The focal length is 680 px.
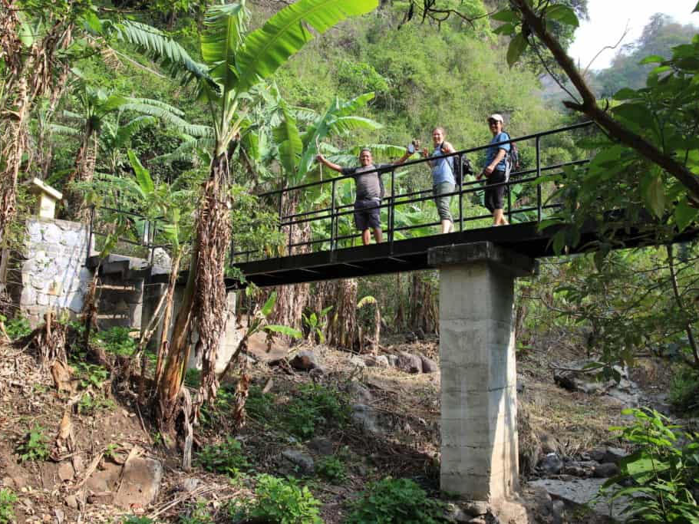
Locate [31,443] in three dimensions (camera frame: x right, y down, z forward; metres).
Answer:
(-3.39, 1.93, 7.22)

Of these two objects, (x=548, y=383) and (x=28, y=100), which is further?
(x=548, y=383)

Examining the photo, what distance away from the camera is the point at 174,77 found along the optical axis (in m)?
12.3

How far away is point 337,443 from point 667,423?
22.5 feet

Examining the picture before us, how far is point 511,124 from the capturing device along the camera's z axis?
33854mm

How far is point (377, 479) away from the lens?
29.4 feet

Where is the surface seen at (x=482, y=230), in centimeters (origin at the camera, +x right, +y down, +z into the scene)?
(162, -38, 838)

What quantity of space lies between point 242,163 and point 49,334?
29.7 ft

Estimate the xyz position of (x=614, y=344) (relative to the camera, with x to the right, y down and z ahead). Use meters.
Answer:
(1.87, 0.58, 4.85)

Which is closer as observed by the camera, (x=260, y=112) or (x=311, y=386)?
(x=311, y=386)

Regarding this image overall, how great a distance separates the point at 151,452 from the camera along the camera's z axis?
8057 mm

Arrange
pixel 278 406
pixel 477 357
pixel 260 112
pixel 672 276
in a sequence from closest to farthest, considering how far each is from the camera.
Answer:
pixel 672 276 → pixel 477 357 → pixel 278 406 → pixel 260 112

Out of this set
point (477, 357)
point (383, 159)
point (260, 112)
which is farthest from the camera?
point (383, 159)

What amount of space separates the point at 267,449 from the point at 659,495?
5089 millimetres

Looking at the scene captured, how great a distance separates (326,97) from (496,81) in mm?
14745

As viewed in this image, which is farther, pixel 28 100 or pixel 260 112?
pixel 260 112

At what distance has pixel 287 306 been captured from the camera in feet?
48.0

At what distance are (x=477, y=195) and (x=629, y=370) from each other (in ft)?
21.6

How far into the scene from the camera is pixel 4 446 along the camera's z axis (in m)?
7.14

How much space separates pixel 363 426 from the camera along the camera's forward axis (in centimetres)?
1040

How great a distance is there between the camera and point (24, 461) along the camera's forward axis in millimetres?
7090

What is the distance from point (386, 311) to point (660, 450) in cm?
1237

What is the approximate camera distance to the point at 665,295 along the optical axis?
9.54 meters
